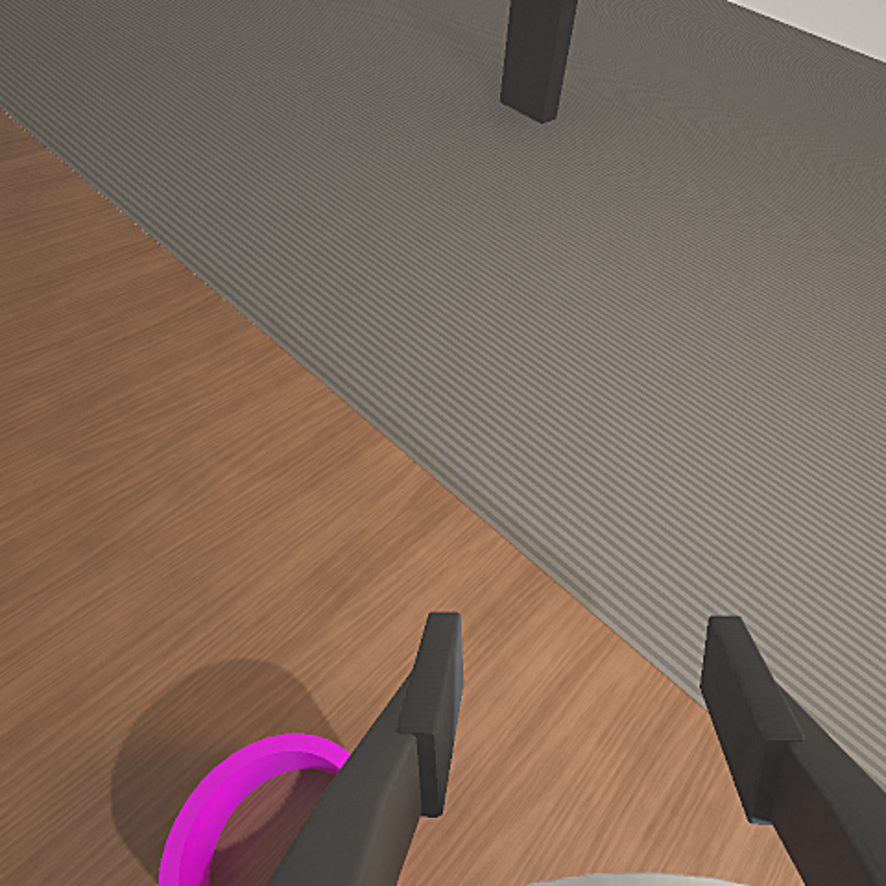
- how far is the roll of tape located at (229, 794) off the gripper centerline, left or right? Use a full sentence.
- The lateral shift required before the jaws line up with the roll of tape located at (229, 794) is 15.7 centimetres left.
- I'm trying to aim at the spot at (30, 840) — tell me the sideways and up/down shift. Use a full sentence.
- Getting the TCP in line with the spot at (30, 840) takes 25.3 centimetres left and 19.7 centimetres down.
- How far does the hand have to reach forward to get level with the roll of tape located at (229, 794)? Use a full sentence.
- The approach-axis offset between the TCP and the roll of tape located at (229, 794) is 10.9 centimetres.
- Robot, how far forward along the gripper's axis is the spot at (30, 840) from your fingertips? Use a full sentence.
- Counting only the direction the gripper points, the spot at (30, 840) is ahead of the jaw tips by 9.7 centimetres.
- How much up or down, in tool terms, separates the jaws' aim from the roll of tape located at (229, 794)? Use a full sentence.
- In the gripper frame, the roll of tape located at (229, 794)'s up/down displacement from the approach line is 17.8 centimetres down.
